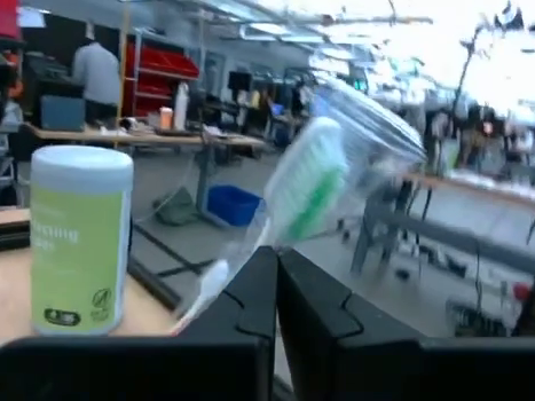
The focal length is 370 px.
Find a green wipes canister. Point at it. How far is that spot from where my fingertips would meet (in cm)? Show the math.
Where the fingertips would meet: pixel (274, 260), depth ≈ 10.9 cm
Green wipes canister: pixel (81, 178), depth ≈ 37.3 cm
Ahead = object depth − fingertip depth = 37.3 − 10.9 = 26.4 cm
Right of the fingertips ≈ -16.8 cm
Down from the fingertips ≈ -3.8 cm
Straight-line distance = √(ahead² + right² + down²) = √(26.4² + (-16.8)² + (-3.8)²) = 31.5 cm
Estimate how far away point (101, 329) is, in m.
0.437
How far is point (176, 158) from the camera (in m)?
5.146
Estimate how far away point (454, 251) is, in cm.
251.7
